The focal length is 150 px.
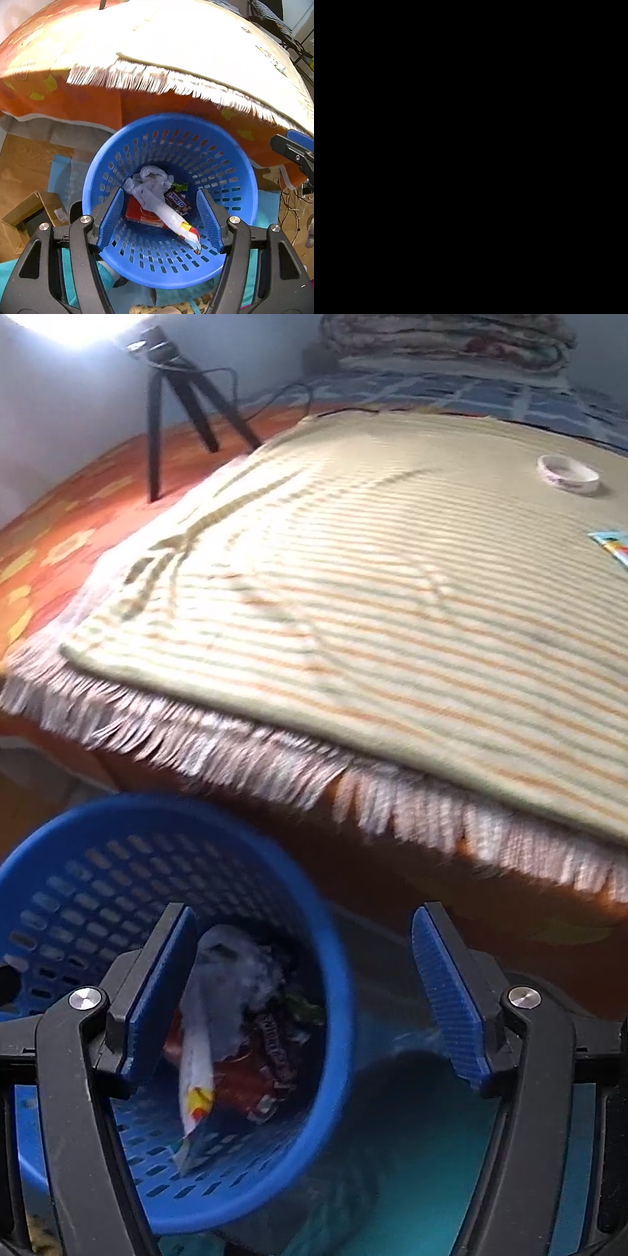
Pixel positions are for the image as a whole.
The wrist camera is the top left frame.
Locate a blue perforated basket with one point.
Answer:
(238, 169)

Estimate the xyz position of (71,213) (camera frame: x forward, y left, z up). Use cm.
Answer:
(35.0, 24.2, -16.2)

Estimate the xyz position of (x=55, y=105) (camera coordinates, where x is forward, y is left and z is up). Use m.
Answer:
(0.240, 0.208, 0.103)

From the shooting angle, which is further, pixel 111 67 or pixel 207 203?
pixel 111 67

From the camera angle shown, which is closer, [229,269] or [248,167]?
[229,269]

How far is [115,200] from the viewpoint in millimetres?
99

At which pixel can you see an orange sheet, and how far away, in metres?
[38,101], 0.225 metres

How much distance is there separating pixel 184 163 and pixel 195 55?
248 millimetres

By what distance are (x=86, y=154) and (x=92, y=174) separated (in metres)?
0.295

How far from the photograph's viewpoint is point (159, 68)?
0.518 ft

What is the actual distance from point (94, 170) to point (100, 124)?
0.557 ft

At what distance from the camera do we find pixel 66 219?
337mm

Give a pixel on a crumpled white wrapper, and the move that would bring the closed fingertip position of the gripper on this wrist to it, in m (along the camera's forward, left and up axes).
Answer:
(156, 196), offset (0.226, 0.003, -0.065)

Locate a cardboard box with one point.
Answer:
(33, 215)

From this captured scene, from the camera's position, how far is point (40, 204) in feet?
0.985

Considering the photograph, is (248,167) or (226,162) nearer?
(248,167)

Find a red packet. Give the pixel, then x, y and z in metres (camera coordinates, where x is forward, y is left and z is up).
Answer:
(139, 212), at (0.361, 0.045, -0.143)

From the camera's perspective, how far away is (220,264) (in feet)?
0.526

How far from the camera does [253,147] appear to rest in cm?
28.0

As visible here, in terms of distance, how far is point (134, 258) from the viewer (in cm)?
19.0

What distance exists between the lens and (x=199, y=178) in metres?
0.353

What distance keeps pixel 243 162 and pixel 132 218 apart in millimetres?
285
